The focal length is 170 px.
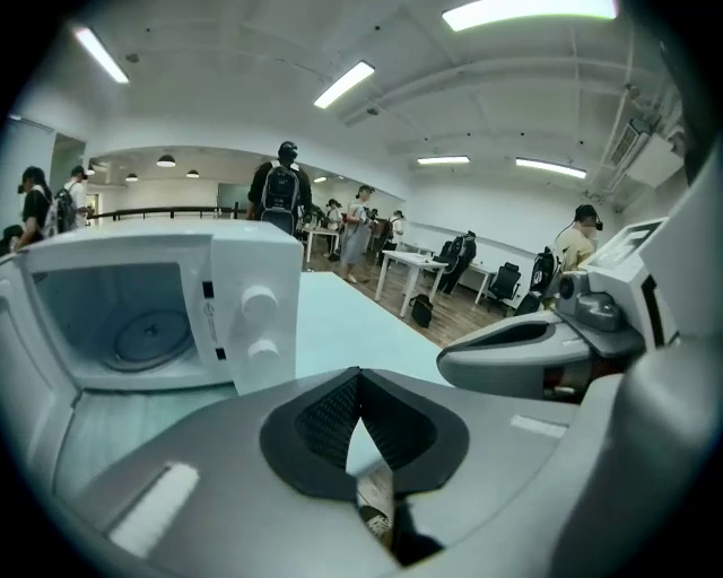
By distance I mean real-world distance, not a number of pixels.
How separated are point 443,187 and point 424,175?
836 millimetres

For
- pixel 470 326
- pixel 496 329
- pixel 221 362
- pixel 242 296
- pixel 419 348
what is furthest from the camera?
pixel 470 326

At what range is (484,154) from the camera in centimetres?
274.1

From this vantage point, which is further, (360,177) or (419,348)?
(360,177)

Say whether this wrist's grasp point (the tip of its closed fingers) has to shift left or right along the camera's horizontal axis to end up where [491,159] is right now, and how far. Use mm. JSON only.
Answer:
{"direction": "right", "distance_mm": 2990}

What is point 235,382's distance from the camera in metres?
0.194

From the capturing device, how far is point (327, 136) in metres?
3.097

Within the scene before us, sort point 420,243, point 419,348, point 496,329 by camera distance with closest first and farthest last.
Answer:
point 496,329, point 419,348, point 420,243

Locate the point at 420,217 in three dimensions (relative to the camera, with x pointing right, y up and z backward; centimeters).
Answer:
(191.7, 217.2, -508.1)

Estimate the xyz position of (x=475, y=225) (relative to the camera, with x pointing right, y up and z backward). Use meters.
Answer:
(3.038, 1.596, -3.911)

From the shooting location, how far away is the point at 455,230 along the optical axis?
14.201ft

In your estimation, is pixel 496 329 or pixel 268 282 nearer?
pixel 496 329

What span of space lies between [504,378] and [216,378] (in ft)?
1.155

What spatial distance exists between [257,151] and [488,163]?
5105 mm

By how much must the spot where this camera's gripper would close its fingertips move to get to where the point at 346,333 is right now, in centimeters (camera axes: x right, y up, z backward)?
(-4.8, -8.1, -35.0)

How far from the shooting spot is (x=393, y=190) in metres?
4.796

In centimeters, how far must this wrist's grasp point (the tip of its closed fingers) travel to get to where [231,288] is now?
15.6

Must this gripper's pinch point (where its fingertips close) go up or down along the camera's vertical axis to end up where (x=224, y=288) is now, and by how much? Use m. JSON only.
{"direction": "up", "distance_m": 0.050}

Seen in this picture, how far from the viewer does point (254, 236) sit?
162 millimetres

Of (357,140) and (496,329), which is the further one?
(357,140)

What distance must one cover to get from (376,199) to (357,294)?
6.286m

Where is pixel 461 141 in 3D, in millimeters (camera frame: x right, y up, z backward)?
(2162, 3091, -2695)

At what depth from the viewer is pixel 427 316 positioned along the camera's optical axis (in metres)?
2.032

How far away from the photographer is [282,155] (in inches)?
52.73

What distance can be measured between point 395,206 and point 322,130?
346.2 cm

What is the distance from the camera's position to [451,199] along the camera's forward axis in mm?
4251

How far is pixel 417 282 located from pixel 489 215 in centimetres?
264.8
